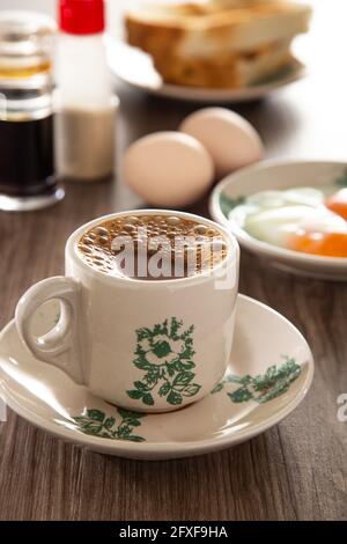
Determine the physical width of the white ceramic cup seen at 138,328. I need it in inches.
4 in
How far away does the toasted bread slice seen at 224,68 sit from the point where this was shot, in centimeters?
114 cm
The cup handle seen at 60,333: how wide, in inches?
1 in
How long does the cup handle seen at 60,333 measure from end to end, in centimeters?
5 cm
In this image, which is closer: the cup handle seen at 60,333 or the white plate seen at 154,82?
the cup handle
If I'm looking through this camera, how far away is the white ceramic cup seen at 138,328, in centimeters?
67 cm
